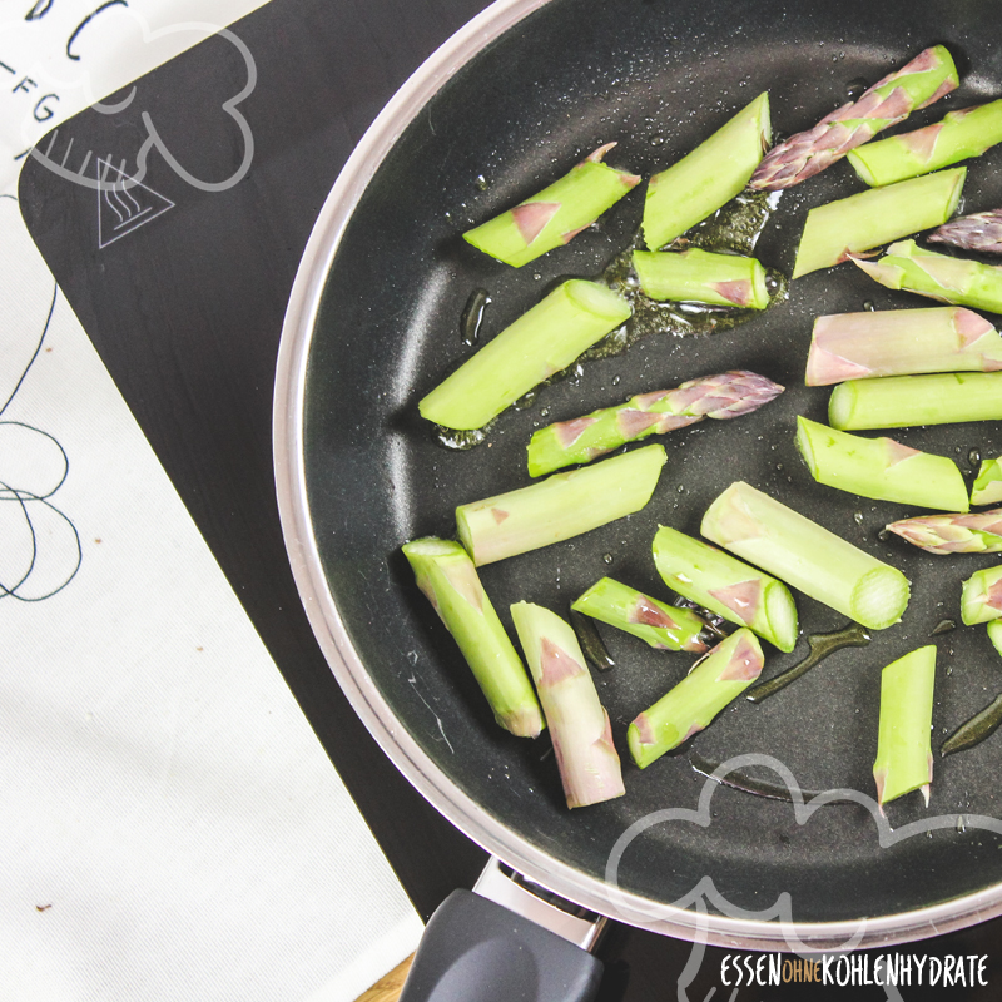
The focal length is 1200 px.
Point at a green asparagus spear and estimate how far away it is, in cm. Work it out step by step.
Location: (646, 417)
Edge pixels: (529, 455), (782, 387)
Size in pixels = √((782 − 529)² + (455 − 387)²) = 262 px
True size ≈ 6.7 cm
Distance = focal length × true size ÷ size in pixels = 1200 × 6.7 ÷ 262 = 30.7 cm
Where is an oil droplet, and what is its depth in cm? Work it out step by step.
Location: (810, 660)
Edge pixels: (748, 699), (862, 626)
Size in pixels = √((862 − 748)² + (699 − 626)²) = 135 px
True size ≈ 3.5 cm
Distance = focal length × true size ÷ size in pixels = 1200 × 3.5 ÷ 135 = 31.1 cm
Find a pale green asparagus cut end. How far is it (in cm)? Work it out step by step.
Location: (476, 630)
Edge pixels: (426, 537), (534, 735)
Size in pixels = √((534 − 426)² + (735 − 537)²) = 226 px
True size ≈ 5.7 cm
Distance = focal length × true size ÷ size in pixels = 1200 × 5.7 ÷ 226 = 30.3 cm
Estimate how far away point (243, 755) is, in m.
0.31
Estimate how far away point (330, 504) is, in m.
0.30
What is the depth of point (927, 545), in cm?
31.1
